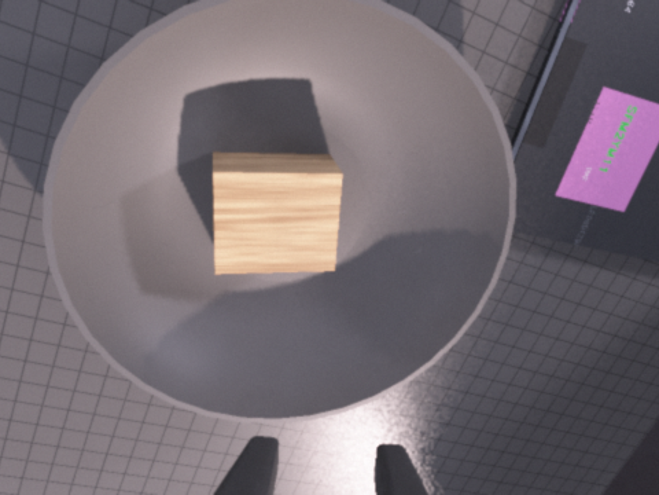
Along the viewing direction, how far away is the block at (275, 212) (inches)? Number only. 9.3
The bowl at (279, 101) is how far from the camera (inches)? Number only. 9.6
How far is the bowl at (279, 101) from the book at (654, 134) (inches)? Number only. 7.4
